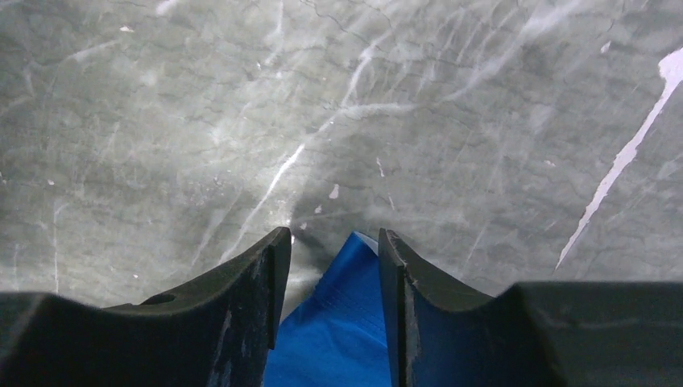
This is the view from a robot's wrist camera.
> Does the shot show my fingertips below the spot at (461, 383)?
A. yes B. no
B.
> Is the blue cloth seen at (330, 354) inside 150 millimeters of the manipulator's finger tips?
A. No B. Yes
B.
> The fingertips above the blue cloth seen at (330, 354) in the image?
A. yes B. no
A.
